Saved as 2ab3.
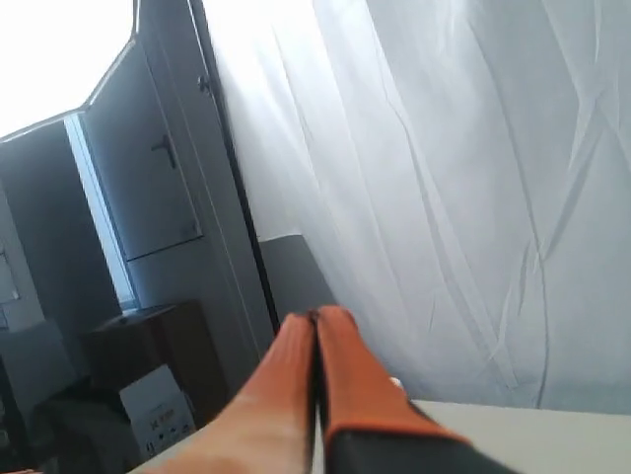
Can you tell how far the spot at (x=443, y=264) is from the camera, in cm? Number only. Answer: 80.8
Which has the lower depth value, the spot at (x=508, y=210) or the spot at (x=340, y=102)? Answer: spot at (x=508, y=210)
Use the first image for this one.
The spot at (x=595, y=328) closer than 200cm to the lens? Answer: Yes.
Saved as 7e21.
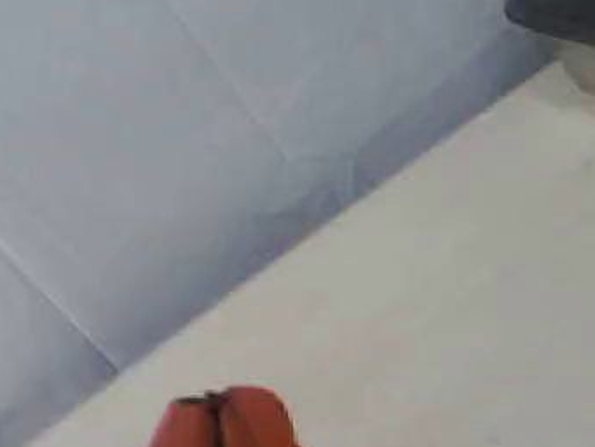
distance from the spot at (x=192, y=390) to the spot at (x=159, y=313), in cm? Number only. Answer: 15.8
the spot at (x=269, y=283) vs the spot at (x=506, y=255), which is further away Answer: spot at (x=269, y=283)
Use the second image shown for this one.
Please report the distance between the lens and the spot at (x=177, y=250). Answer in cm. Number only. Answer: 74.8
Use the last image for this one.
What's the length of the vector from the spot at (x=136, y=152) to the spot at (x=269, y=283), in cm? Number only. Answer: 15.6
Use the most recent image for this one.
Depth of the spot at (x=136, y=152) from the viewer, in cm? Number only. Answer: 70.8
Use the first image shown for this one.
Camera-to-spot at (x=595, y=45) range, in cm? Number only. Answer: 58.4
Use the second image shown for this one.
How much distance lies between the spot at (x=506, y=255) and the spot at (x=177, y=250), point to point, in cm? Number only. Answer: 31.7
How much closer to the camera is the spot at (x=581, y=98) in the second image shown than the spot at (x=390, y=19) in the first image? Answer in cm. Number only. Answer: 13.0
